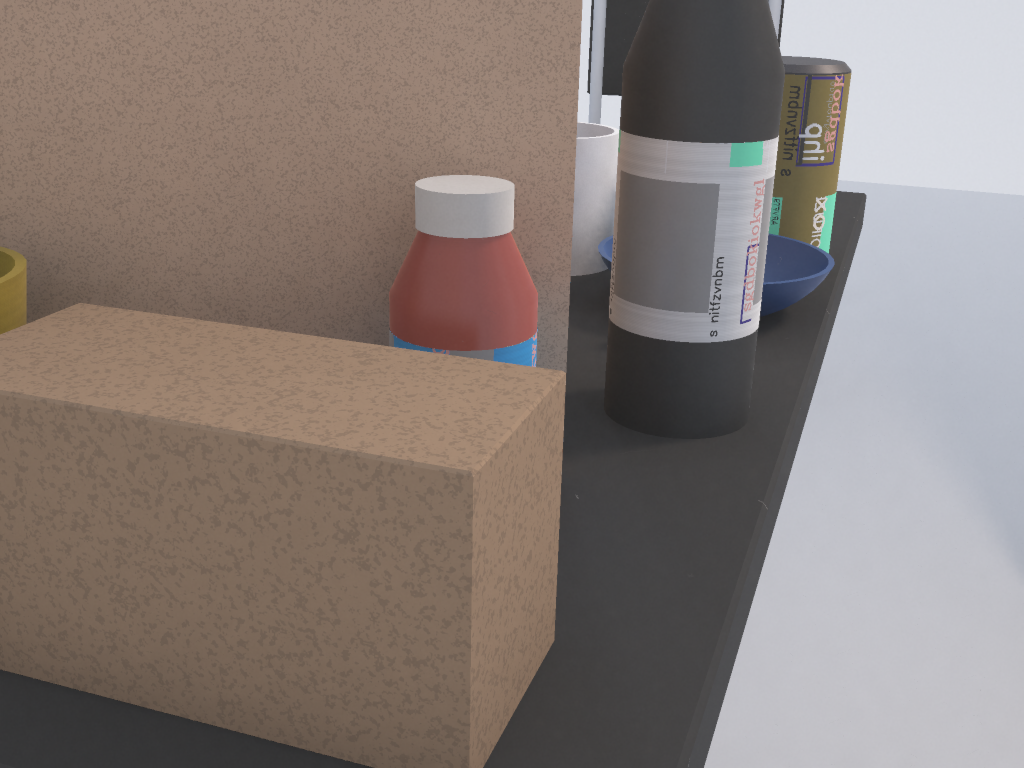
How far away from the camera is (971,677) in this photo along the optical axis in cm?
149.2

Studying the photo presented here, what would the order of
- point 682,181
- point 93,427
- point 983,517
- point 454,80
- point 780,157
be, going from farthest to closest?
point 983,517, point 780,157, point 682,181, point 454,80, point 93,427

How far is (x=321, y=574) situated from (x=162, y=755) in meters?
0.063

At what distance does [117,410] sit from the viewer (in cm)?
25.4

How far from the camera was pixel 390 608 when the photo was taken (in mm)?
246

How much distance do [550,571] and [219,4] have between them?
0.195 metres

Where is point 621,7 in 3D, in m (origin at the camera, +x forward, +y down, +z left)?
(2.538, -0.837, -0.244)

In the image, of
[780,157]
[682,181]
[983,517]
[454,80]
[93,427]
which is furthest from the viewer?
[983,517]

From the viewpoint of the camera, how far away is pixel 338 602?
250mm

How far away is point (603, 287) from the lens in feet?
2.123

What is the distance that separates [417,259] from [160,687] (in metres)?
0.141

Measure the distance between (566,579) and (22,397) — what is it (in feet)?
0.537

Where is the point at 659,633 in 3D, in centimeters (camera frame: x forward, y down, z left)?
(31.9, 7.0, -4.1)

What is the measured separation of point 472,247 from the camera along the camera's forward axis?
1.104ft

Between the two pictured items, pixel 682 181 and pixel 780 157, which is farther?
pixel 780 157

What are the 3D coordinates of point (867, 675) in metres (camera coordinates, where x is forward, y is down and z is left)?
(1.491, 0.381, -0.464)

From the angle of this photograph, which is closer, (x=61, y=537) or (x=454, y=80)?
(x=61, y=537)

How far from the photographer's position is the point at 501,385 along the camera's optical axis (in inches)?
10.79

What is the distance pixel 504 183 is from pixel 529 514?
119mm

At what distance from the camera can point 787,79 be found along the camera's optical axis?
63.1cm

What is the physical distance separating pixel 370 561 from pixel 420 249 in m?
0.126

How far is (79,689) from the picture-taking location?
28.7cm

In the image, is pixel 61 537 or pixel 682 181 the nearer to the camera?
pixel 61 537
